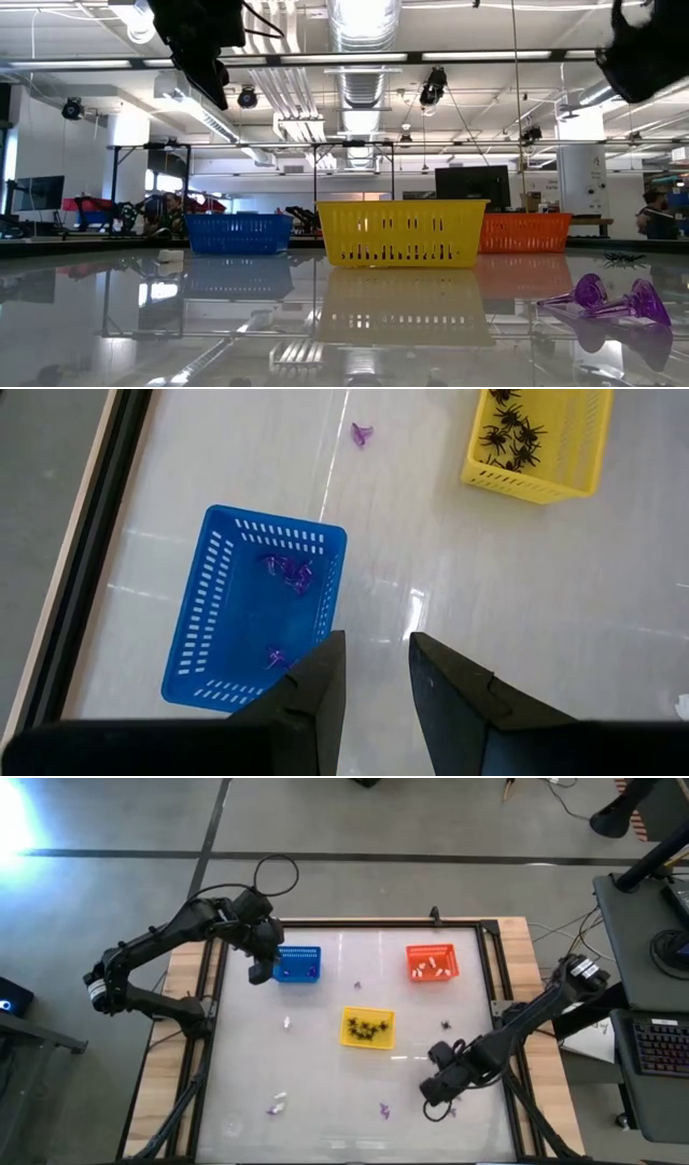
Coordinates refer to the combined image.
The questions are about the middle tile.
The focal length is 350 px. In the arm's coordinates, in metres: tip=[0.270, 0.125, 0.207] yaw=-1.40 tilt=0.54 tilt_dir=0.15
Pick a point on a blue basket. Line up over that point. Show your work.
Blue basket: pixel (253, 608)
Going straight down, the gripper lands at: (357, 651)
Error right in the picture: about -0.095 m
Error up in the picture: about 0.039 m
Picture right, in the arm's axes = (cos(yaw), sin(yaw)) = (cos(-1.40), sin(-1.40)) = (0.170, -0.985)
Picture up, in the arm's axes = (-sin(yaw), cos(yaw)) = (0.985, 0.170)
Move = error right * picture right + error up * picture up = -0.095 * (0.170, -0.985) + 0.039 * (0.985, 0.170) = (0.022, 0.100) m
New position = tip + move = (0.270, 0.125) + (0.022, 0.100) = (0.292, 0.225) m
Length of the move = sqrt(0.022^2 + 0.100^2) = 0.102 m
Lined up to begin with (within 0.02 m)? 0.102 >= 0.02, so no
